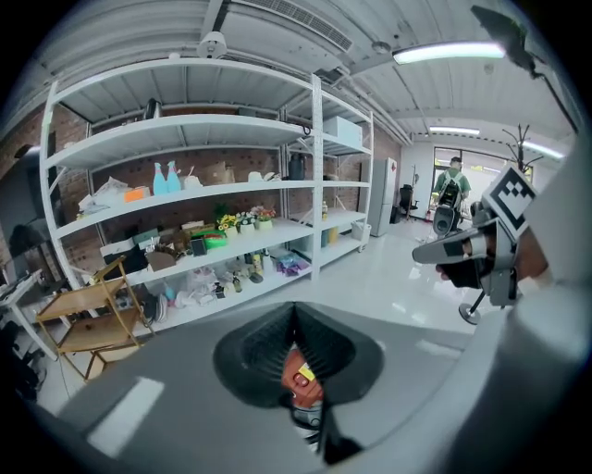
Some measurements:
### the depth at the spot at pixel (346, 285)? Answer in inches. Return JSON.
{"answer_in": 54.0}

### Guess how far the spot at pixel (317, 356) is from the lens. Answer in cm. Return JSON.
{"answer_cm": 7.2}

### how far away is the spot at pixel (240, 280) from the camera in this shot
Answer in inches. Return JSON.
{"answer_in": 46.4}

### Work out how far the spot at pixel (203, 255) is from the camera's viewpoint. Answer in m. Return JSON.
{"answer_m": 0.783}

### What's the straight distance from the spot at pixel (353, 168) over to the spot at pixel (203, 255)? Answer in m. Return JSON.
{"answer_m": 2.644}

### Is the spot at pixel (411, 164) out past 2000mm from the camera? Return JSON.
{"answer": true}

